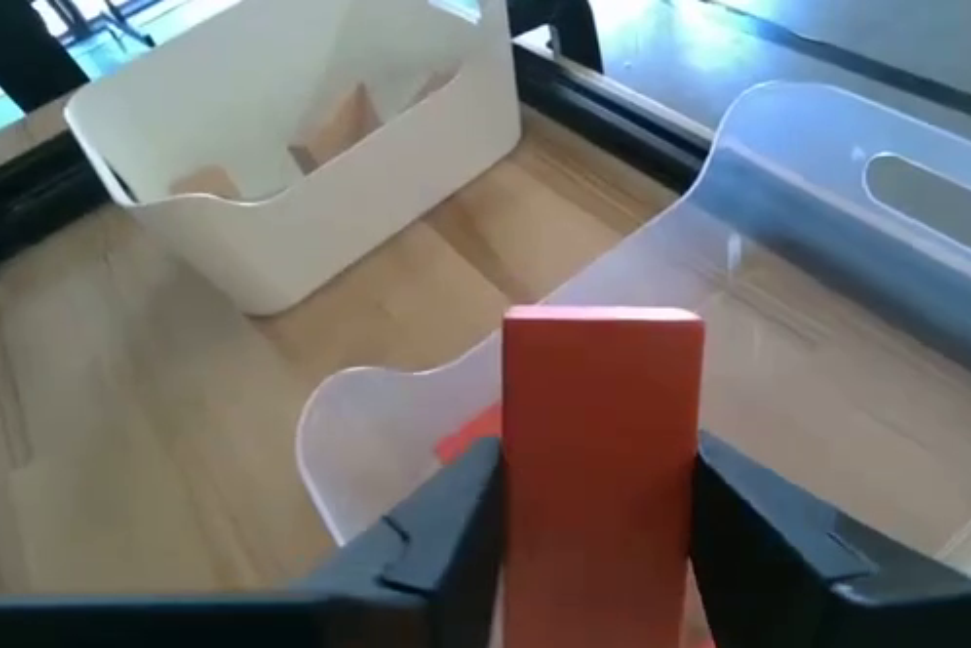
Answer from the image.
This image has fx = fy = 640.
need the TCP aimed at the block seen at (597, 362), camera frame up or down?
Up
